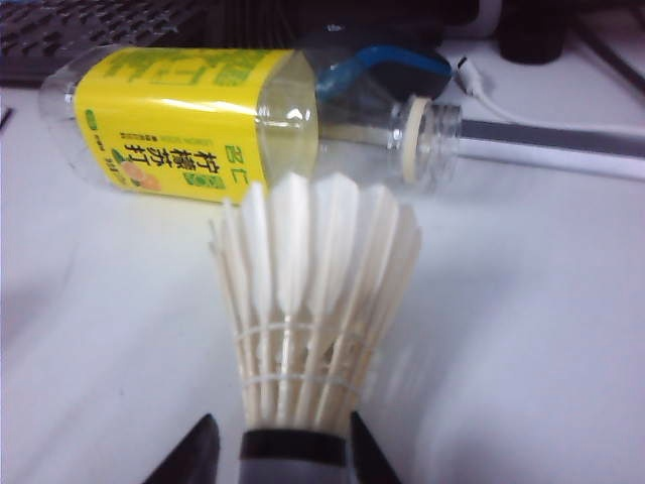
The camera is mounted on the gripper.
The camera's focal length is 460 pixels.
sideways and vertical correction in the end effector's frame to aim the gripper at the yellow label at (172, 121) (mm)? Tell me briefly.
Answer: It's 52 millimeters to the left and 29 millimeters up.
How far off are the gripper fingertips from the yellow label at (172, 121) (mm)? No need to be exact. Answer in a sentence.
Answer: From the end effector fingertips to the yellow label at (172, 121) it is 124 millimeters.
